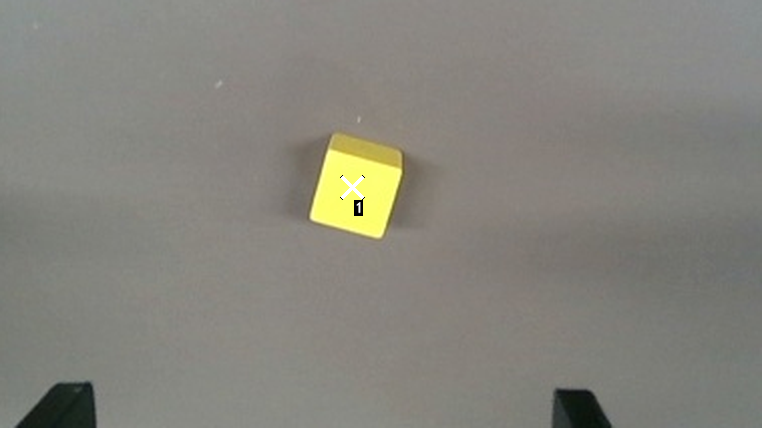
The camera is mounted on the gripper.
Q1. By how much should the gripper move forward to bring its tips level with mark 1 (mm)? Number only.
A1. 339

